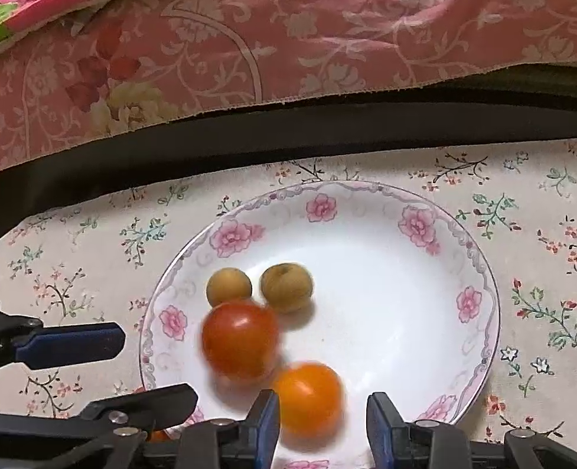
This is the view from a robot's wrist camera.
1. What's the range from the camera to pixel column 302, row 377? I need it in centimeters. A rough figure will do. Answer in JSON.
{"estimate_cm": 18}
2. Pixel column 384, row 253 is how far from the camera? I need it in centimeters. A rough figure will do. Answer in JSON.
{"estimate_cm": 25}
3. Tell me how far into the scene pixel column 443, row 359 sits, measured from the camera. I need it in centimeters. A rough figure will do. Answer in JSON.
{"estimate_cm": 19}
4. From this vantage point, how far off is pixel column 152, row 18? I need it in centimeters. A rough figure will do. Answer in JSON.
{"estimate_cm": 31}
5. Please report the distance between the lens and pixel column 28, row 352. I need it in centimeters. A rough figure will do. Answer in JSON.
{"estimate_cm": 16}
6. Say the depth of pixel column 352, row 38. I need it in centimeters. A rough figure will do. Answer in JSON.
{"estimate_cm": 28}
